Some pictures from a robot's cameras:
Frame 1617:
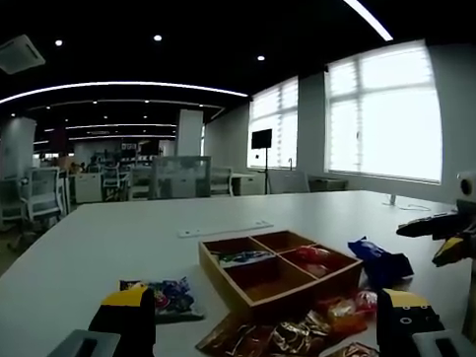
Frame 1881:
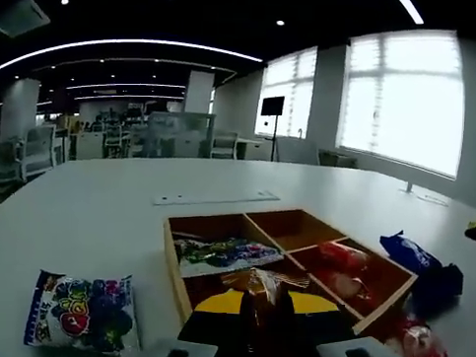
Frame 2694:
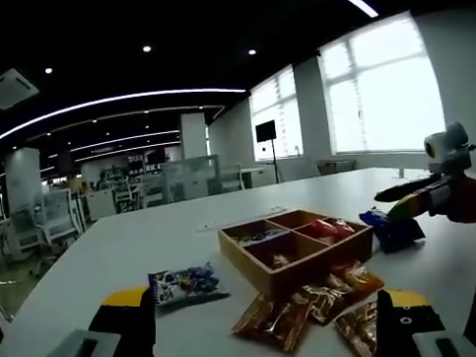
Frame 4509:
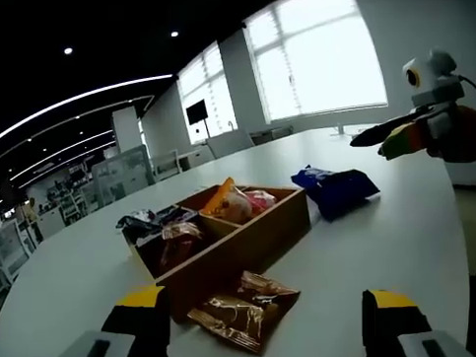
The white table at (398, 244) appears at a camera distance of 154 millimetres.
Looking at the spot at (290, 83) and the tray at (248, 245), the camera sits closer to the tray at (248, 245).
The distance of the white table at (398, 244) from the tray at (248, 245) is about 156 millimetres.
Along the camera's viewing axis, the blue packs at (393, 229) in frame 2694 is 271 millimetres out.
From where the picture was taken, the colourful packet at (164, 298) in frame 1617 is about 221 millimetres away.
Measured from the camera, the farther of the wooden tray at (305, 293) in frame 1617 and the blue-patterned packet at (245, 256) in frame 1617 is the blue-patterned packet.
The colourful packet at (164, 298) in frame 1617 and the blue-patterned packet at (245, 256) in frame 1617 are 140 millimetres apart.
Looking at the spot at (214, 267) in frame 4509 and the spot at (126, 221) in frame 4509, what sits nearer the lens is the spot at (214, 267) in frame 4509.
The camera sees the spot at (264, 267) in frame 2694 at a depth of 225 millimetres.
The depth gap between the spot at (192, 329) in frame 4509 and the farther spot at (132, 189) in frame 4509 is 1088 millimetres.
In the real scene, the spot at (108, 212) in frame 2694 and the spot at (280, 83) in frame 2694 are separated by 4978 millimetres, point to point.
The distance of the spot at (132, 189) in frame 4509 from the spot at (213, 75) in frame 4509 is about 3023 millimetres.
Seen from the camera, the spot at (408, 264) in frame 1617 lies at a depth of 247 millimetres.
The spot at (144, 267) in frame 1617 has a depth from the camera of 333 millimetres.
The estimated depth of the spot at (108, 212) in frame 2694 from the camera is 4494 millimetres.
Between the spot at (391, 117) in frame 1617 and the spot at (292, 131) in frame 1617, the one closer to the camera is the spot at (391, 117) in frame 1617.
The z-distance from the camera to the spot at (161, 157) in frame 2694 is 5782 millimetres.
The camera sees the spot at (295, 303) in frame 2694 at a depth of 186 millimetres.
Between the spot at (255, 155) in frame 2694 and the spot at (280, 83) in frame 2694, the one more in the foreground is the spot at (280, 83) in frame 2694.
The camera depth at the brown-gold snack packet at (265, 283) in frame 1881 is 114 millimetres.
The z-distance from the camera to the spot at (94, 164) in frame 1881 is 685 millimetres.
